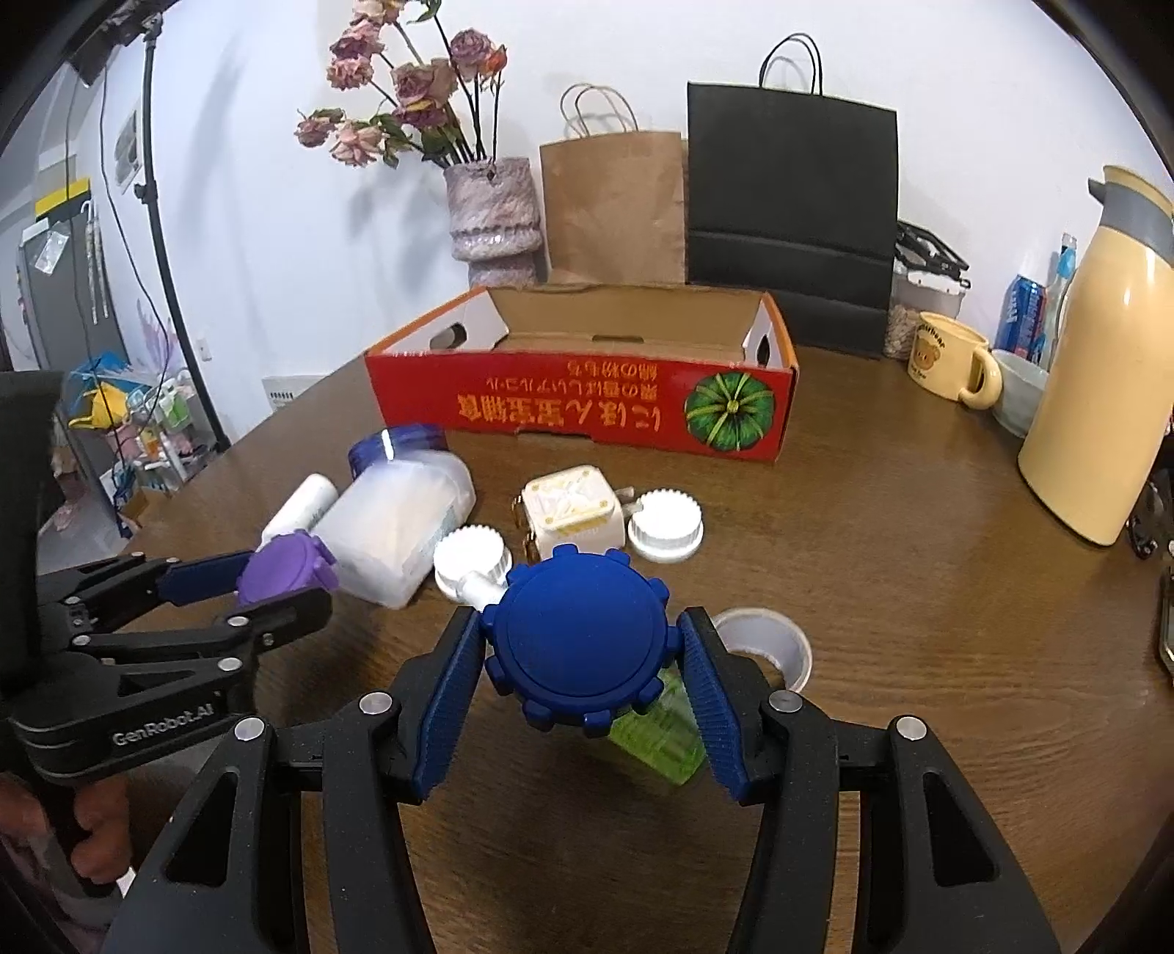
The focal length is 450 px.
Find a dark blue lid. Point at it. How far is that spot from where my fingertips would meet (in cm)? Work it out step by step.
Where the fingertips would meet: pixel (585, 620), depth ≈ 12.9 cm
Dark blue lid: pixel (584, 650), depth ≈ 10.6 cm
Forward = object depth - fingertip depth = 10.6 - 12.9 = -2.3 cm
Right of the fingertips ≈ 0.0 cm
Down from the fingertips ≈ 0.1 cm
Distance = √(forward² + right² + down²) = √((-2.3)² + 0.0² + 0.1²) = 2.3 cm
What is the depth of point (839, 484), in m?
0.270
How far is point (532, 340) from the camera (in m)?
0.510
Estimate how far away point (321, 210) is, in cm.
67.6
